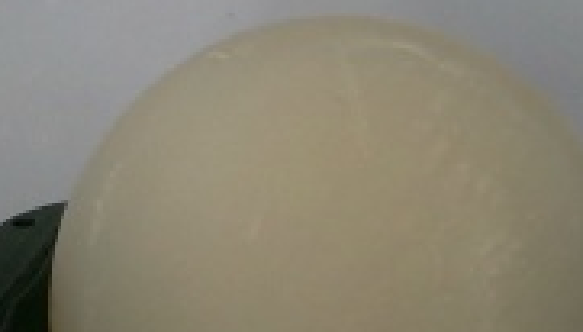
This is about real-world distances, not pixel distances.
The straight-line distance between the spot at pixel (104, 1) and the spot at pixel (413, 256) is 7.4 cm.
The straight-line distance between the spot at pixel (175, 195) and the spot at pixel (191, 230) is 0.4 cm.
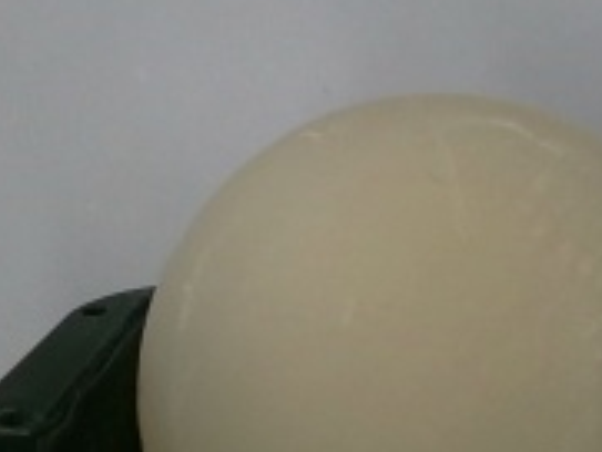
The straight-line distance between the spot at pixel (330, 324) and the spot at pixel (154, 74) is 6.7 cm.
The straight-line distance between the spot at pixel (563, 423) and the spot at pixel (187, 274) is 4.0 cm.
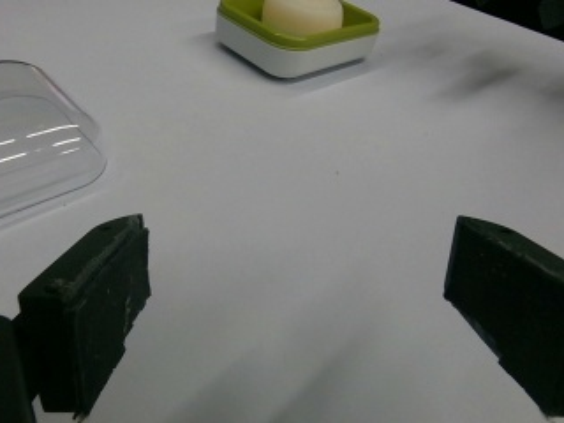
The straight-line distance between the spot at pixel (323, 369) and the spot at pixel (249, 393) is 3.1 cm.
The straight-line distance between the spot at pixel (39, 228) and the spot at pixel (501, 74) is 45.2 cm.
